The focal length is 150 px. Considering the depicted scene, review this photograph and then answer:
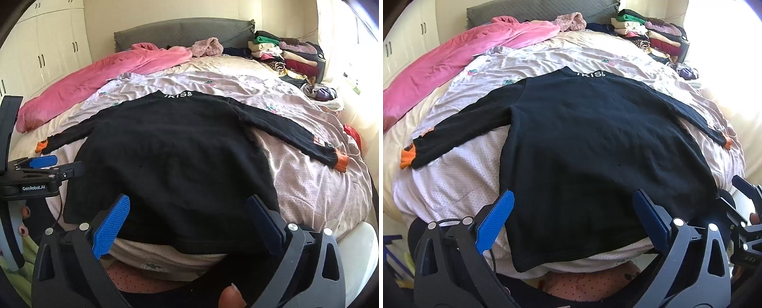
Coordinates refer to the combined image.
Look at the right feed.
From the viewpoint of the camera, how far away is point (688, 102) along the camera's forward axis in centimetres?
40.3

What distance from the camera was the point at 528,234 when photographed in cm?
16.6

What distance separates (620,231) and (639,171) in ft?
0.325

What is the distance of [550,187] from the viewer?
19.4 centimetres

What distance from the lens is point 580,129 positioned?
25.4cm

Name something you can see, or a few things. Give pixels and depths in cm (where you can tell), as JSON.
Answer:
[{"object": "bed", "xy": [461, 179], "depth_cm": 18.7}, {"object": "orange cuffs", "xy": [406, 158]}]

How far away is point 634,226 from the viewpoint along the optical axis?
0.616 ft

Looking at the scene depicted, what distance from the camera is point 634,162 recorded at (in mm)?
228

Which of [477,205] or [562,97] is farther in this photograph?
[562,97]

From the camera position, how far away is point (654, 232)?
0.221 ft

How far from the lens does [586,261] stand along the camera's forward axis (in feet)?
0.619

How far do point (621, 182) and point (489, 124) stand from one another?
9.99 inches

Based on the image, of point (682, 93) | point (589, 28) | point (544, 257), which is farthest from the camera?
point (589, 28)

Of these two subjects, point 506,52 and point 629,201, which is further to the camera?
point 506,52

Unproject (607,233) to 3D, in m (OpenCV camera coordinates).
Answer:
(0.051, 0.119, 0.183)

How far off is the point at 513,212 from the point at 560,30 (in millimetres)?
1661

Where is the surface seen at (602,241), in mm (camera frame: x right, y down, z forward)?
(45, 133, 183)

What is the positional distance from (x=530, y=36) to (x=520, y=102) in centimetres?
80.3
